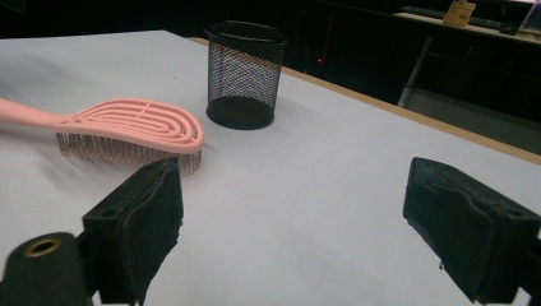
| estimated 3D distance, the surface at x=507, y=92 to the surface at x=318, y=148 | 1.634 meters. |
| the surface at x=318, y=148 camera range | 0.304 meters. |
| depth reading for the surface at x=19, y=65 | 0.373 meters. |
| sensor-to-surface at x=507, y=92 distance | 1.411 meters. |
